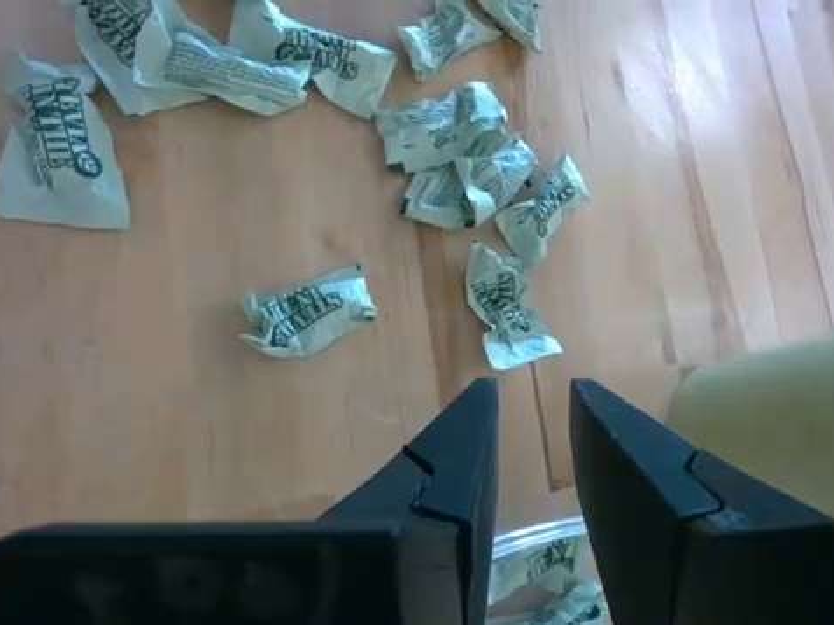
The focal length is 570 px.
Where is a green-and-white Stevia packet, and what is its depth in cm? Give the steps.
Position in the image: (521, 342)
Edge pixels: (488, 248), (527, 362)
Size in the image = √((527 - 488)² + (362 - 248)²) = 120 px
Actual size ≈ 4.8 cm
Distance from the camera = focal length · actual size / size in the image = 570 · 4.8 / 120 = 22.8 cm
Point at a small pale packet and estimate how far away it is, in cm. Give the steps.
Position in the image: (303, 317)
Edge pixels: (299, 288), (316, 352)
Size in the image = √((316 - 299)² + (352 - 288)²) = 66 px
Actual size ≈ 2.3 cm
Distance from the camera = focal length · actual size / size in the image = 570 · 2.3 / 66 = 19.9 cm
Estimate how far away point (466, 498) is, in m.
0.064
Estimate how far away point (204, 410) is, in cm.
17.9
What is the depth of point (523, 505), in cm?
22.8
